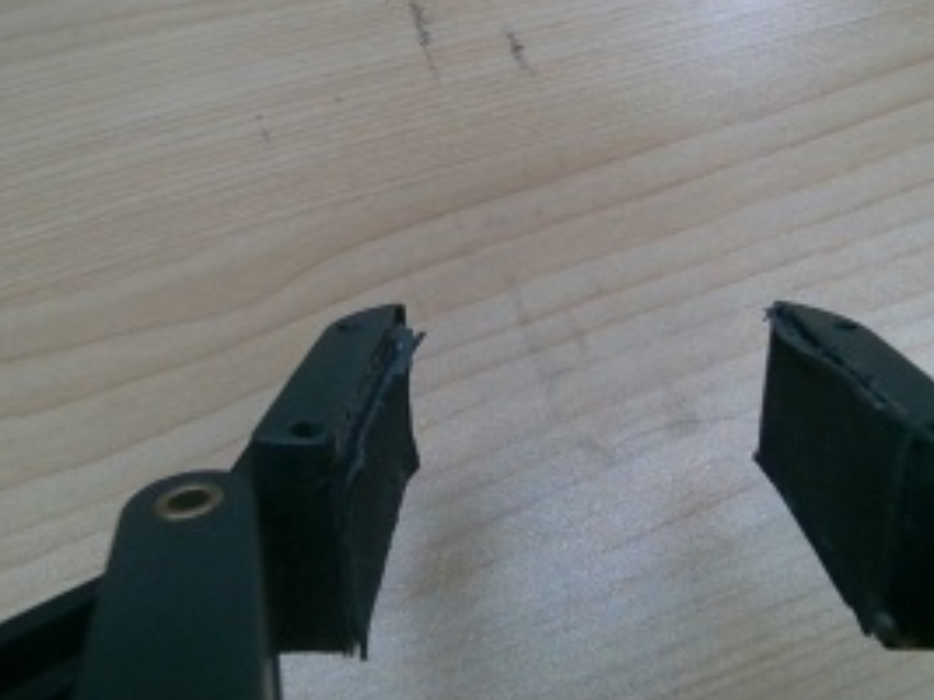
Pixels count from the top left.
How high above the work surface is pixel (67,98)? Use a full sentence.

Measured up from the work surface, pixel (67,98) is at 0.000 meters.

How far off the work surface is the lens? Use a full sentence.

The camera is 0.132 meters above the work surface.

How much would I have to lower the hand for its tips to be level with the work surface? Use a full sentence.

The tool tip's height over the work surface is 0.033 meters.

